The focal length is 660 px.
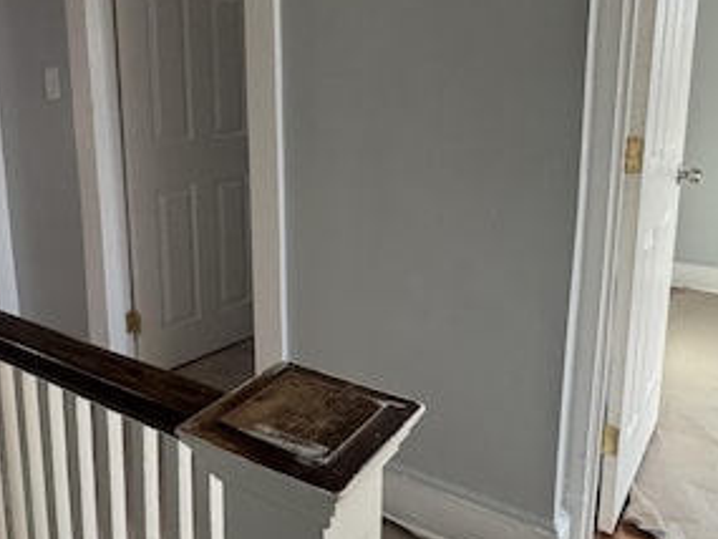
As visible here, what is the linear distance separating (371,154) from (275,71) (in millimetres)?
374

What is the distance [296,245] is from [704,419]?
164cm

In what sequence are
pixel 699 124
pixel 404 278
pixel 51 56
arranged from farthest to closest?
pixel 699 124
pixel 51 56
pixel 404 278

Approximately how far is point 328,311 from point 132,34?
4.26 feet

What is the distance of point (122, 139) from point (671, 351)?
2503 mm

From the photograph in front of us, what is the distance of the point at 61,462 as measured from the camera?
106cm

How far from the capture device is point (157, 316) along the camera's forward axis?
2652 mm

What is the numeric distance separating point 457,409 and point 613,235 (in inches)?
23.7

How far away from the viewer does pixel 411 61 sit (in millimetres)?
1636

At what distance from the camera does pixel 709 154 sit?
12.3 feet

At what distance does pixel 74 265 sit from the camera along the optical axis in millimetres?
2541

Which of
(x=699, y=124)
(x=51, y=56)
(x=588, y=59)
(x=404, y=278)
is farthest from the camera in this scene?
(x=699, y=124)

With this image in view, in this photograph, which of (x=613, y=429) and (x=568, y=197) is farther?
(x=613, y=429)

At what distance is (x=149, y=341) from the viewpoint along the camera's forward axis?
8.63ft

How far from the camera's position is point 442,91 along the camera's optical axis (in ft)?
5.34

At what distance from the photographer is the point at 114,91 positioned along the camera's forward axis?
2.29m

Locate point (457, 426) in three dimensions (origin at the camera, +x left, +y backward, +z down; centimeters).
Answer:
(-24, -186, 40)

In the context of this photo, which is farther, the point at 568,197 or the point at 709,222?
the point at 709,222

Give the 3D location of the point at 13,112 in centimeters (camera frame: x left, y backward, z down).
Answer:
(141, -248, -64)

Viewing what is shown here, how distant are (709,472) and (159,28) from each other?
7.92 ft

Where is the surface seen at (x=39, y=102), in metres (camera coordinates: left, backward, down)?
(1.26, -2.40, -0.66)

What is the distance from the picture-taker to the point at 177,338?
109 inches

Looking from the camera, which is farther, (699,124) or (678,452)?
(699,124)
